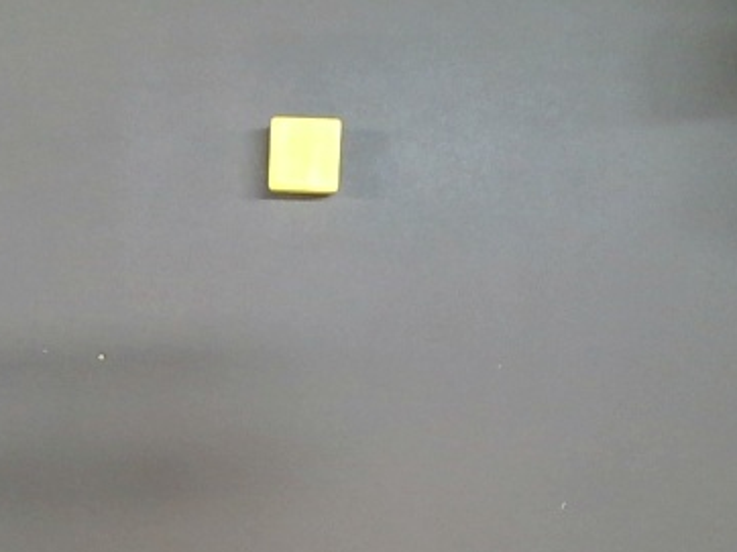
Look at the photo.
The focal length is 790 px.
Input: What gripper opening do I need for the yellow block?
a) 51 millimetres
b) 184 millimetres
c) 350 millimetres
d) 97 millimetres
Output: a) 51 millimetres
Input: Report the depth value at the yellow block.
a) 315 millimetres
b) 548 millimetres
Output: b) 548 millimetres
